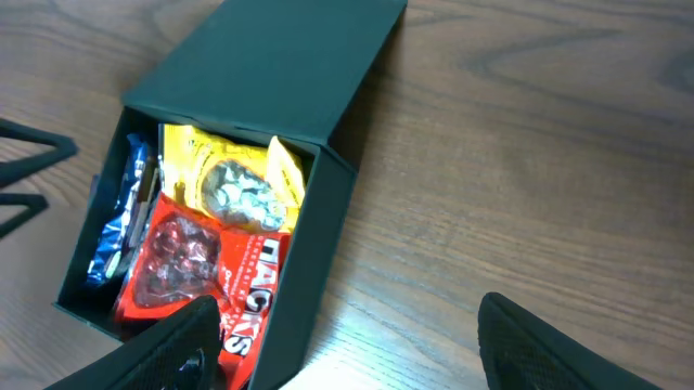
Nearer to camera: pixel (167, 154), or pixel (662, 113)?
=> Pixel (662, 113).
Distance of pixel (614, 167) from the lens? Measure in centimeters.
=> Around 25.1 centimeters.
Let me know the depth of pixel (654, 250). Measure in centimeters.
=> Around 23.6 centimeters.
